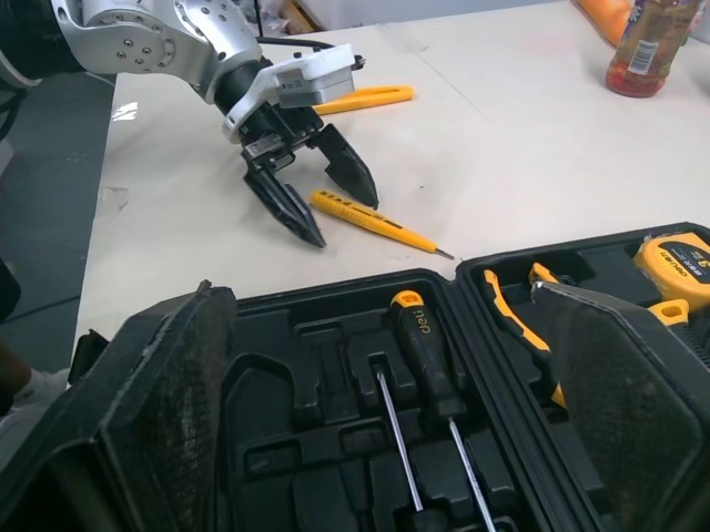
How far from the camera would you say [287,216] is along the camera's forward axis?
302mm

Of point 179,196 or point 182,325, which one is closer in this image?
point 182,325

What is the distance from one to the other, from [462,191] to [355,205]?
90 millimetres

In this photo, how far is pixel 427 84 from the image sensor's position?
49.7cm

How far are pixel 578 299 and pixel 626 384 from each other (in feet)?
0.067

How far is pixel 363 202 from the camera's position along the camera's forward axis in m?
0.345

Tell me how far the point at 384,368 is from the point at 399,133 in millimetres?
264

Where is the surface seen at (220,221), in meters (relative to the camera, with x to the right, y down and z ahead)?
(-0.103, -0.036, 0.332)

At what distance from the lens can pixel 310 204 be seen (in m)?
0.345

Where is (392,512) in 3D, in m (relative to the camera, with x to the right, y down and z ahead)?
(0.016, 0.105, 0.184)

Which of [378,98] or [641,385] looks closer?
[641,385]

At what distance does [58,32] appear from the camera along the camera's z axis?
277 millimetres

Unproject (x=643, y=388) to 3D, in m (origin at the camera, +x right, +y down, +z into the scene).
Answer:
(0.043, 0.018, 0.064)

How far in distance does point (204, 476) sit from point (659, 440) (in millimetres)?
71

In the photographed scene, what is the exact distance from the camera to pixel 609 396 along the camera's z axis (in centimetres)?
7.2

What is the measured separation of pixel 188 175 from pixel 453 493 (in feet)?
1.055

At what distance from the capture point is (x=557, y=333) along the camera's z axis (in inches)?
3.64

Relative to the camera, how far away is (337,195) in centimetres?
34.1

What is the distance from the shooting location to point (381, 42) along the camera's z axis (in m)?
0.599

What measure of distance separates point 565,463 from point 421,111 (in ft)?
1.197

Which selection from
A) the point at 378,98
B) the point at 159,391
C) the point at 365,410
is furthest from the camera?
the point at 378,98

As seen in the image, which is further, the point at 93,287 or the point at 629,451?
the point at 93,287

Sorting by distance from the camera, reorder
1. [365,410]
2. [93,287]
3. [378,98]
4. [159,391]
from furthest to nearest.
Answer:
[378,98]
[93,287]
[365,410]
[159,391]
